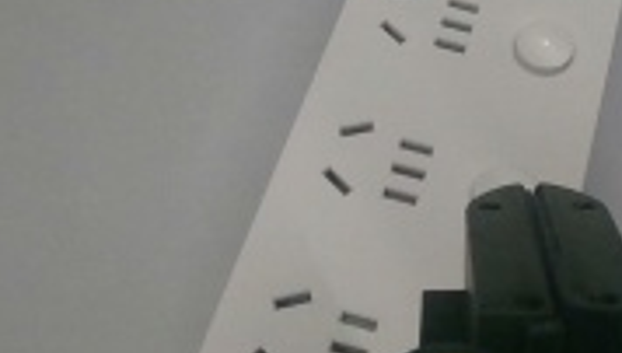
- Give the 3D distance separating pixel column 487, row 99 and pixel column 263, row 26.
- 0.080 m
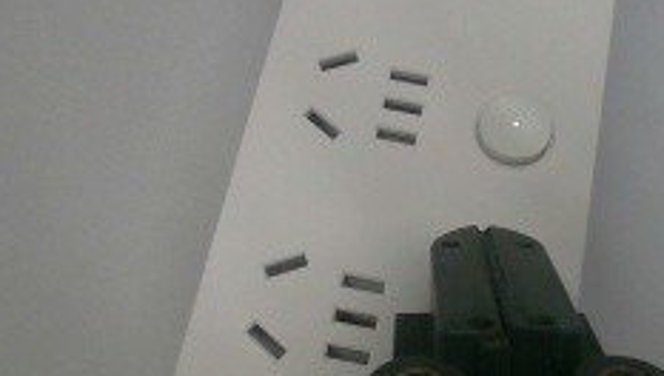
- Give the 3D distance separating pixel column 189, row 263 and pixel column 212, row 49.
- 0.056 m
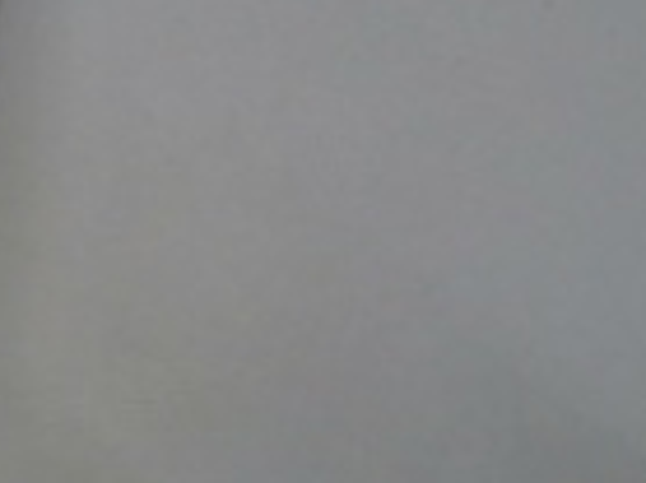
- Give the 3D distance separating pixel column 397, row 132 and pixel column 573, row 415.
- 0.076 m
